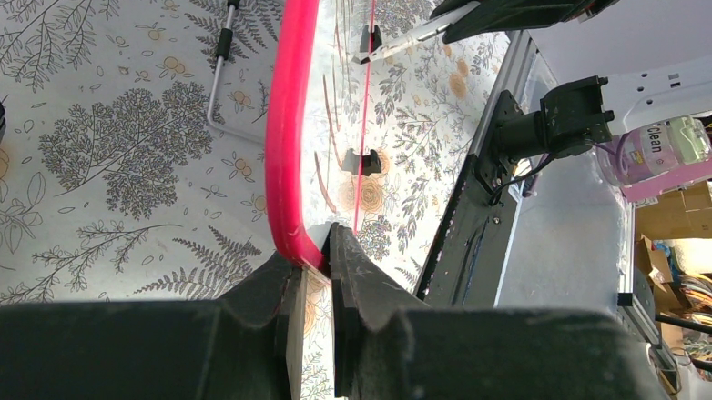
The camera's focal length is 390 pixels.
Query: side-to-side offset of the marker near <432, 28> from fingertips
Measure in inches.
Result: 2.7in right, approximately.
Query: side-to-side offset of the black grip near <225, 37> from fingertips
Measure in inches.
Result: 3.4in left, approximately.
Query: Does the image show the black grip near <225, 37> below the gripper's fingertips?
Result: No.
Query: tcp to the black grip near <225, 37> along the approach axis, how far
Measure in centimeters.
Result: Approximately 23.0cm.
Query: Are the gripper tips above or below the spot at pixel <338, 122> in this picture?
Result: In the picture, the gripper tips are below the spot at pixel <338, 122>.
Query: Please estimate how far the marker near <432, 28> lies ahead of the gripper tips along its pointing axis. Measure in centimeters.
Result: About 15.2cm.
